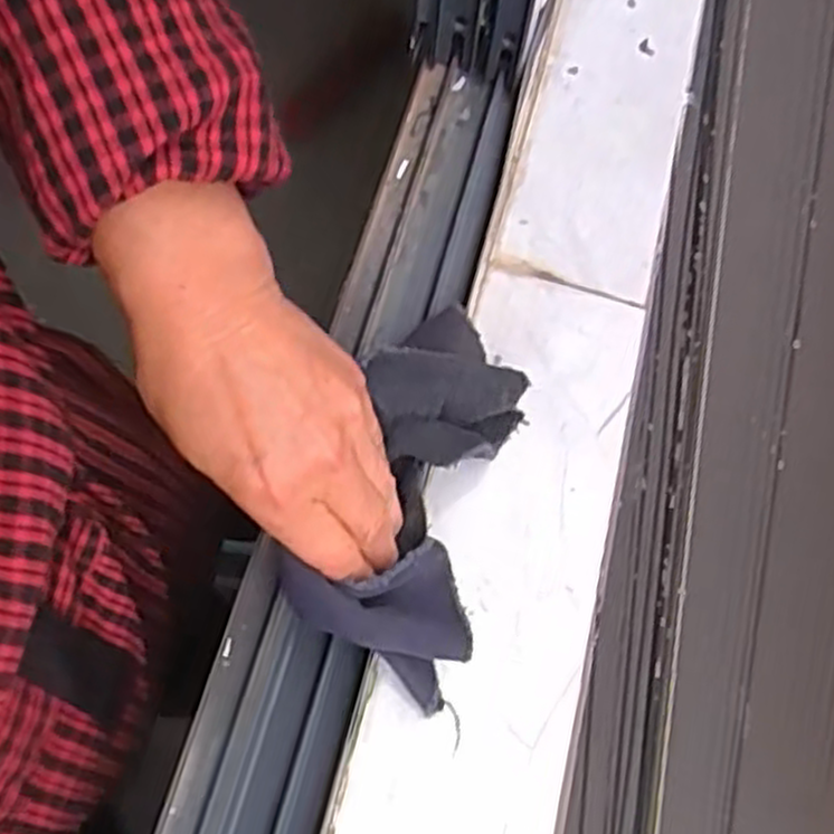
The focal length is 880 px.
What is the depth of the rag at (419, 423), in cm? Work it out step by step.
Endpoints: (463, 311), (324, 631)
Real size ≈ 16.5 cm
Size in pixels = √((463 - 324)² + (631 - 311)²) = 349 px
Depth = focal length × real size / size in pixels = 880 × 16.5 / 349 = 41.6 cm
